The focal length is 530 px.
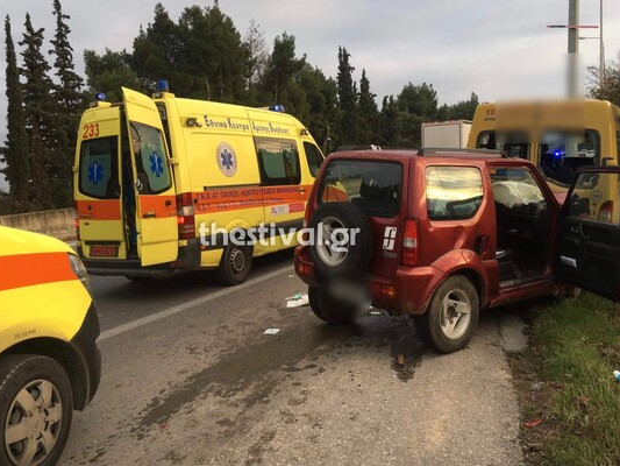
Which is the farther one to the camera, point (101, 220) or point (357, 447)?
point (101, 220)

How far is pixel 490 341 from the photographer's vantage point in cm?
485

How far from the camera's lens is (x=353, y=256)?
14.4 feet

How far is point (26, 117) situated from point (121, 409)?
72.1ft

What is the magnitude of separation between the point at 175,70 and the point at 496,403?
28500 millimetres

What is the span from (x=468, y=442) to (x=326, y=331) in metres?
2.23

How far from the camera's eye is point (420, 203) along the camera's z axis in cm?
427

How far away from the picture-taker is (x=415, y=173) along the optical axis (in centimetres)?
432

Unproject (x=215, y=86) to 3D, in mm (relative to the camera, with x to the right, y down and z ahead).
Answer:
(-5274, -8165, 29374)

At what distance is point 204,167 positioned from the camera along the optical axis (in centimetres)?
685

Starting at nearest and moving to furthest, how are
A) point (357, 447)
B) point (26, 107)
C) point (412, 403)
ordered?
1. point (357, 447)
2. point (412, 403)
3. point (26, 107)

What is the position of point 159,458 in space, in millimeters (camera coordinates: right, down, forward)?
(-878, 1316, 3066)

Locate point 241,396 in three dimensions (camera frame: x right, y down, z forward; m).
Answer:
(-0.50, 1.19, 3.82)

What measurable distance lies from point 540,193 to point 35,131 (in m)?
22.5

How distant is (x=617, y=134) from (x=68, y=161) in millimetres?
21309

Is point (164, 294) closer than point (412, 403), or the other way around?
point (412, 403)

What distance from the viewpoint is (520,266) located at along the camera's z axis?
561 centimetres

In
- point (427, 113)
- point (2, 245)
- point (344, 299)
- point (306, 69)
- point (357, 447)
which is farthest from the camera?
point (427, 113)

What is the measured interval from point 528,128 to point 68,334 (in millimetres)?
6958

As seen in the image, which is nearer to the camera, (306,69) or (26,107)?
(26,107)

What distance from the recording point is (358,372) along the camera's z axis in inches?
165

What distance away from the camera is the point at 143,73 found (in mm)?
29748

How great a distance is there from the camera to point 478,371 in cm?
418
